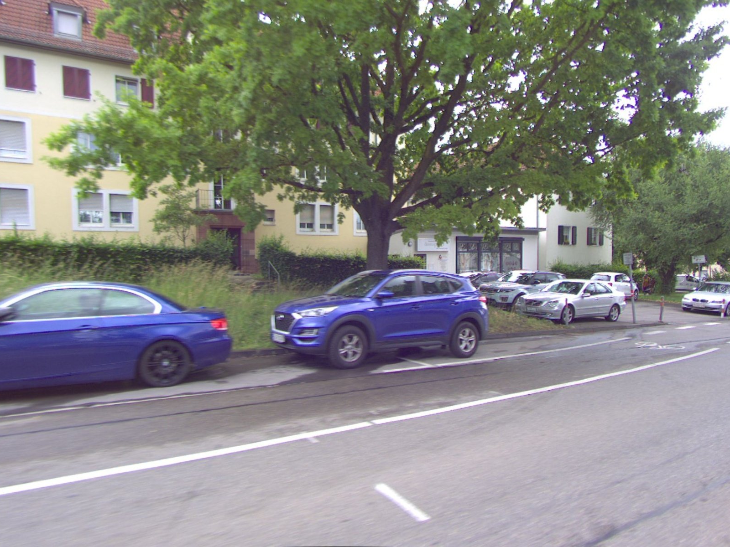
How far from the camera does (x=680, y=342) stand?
464 inches

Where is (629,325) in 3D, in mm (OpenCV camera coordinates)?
(8891, 1692, 15627)

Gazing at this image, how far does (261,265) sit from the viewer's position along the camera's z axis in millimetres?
22088

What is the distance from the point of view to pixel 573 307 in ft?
50.3

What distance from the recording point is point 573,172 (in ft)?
49.5

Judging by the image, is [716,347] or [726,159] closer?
[716,347]

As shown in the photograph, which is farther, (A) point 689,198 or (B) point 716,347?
(A) point 689,198

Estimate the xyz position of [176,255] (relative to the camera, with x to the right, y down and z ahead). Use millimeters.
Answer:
(-7399, -697, 17268)

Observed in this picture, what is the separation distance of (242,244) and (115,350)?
60.8 ft

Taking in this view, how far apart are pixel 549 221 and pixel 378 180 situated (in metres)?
23.9

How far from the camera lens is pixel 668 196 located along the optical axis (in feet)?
90.6

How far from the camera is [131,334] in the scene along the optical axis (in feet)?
18.4

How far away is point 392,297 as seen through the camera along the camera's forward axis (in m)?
7.98

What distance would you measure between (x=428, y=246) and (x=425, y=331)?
19.1 meters

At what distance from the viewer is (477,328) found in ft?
29.9

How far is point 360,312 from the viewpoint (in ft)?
24.5

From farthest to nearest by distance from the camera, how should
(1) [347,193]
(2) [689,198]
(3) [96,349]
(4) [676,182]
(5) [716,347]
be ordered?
1. (4) [676,182]
2. (2) [689,198]
3. (1) [347,193]
4. (5) [716,347]
5. (3) [96,349]

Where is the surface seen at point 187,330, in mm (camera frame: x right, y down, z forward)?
(-2410, 743, 5975)

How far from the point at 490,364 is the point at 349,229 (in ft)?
67.2

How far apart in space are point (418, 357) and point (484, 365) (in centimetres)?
121

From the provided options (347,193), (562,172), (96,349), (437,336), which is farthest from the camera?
(347,193)

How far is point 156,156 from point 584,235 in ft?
113

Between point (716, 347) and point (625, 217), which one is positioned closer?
point (716, 347)
